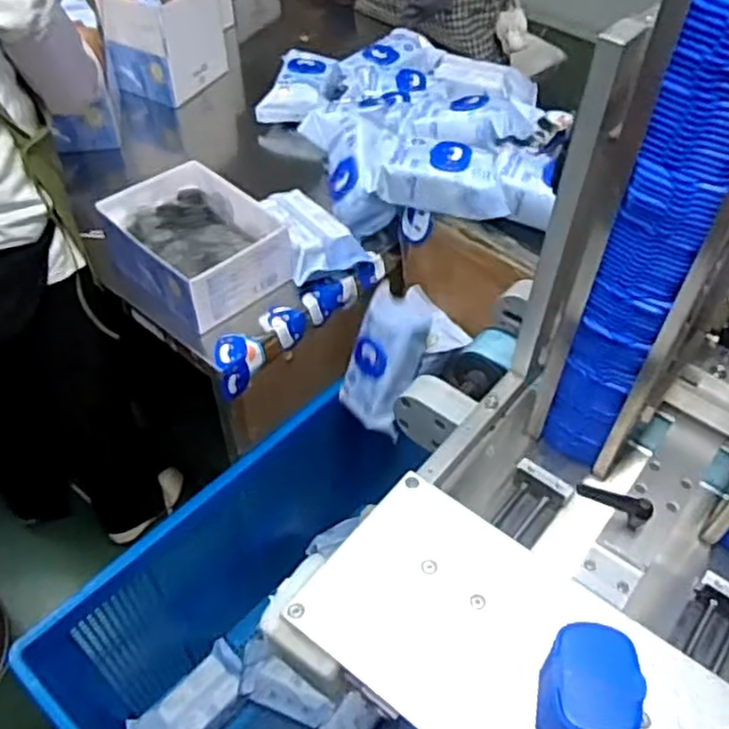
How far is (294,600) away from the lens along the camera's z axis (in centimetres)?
56.9

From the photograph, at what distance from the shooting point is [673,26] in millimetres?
437

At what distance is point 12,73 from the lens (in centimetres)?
100.0

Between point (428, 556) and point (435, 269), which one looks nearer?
point (428, 556)

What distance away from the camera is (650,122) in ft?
1.559

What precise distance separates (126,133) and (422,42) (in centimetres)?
68.5

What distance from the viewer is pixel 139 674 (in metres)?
1.259

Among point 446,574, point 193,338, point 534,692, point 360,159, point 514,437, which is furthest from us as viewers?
point 360,159

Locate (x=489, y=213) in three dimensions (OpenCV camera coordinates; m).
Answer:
(0.197, -0.235, 1.122)

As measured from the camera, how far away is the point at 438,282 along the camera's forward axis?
3.981 feet

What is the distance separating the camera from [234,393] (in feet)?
3.548

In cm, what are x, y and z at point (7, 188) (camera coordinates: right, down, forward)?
(-49.7, -24.3, 102.2)

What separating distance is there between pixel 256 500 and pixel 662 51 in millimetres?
1070

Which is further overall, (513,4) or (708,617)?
(513,4)

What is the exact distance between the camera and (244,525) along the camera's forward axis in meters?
1.341

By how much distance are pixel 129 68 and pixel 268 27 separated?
63.8cm

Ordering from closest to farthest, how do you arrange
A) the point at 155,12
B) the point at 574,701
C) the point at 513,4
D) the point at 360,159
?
1. the point at 574,701
2. the point at 360,159
3. the point at 155,12
4. the point at 513,4

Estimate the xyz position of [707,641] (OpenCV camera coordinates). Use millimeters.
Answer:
(299, 241, 593)

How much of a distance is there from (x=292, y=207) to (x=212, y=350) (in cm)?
28.3

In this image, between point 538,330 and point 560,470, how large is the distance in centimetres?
14.6

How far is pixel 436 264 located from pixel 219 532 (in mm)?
620

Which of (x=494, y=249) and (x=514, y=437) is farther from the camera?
(x=494, y=249)

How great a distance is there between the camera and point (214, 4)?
1.565 meters
